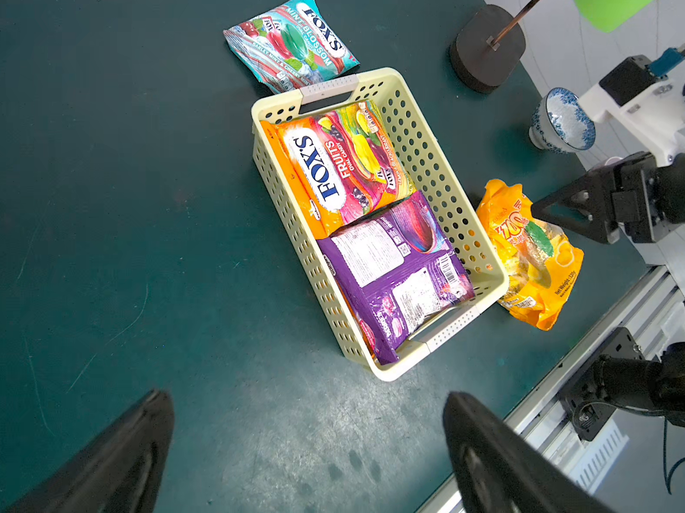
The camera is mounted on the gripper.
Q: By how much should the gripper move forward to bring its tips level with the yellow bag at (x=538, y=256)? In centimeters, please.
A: 29.4 cm.
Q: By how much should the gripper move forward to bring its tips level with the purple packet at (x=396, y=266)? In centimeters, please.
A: 20.8 cm.
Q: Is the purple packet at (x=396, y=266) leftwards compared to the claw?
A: No.
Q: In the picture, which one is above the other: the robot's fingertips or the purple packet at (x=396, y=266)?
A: The purple packet at (x=396, y=266).
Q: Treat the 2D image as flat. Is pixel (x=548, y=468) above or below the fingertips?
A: Below.
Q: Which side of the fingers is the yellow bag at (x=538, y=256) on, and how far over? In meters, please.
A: 0.321 m right.
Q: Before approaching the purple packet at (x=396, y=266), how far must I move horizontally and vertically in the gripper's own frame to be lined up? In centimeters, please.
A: 9.4 cm right, 7.5 cm down.
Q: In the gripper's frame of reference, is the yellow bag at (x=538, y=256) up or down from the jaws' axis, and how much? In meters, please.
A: 0.111 m down.
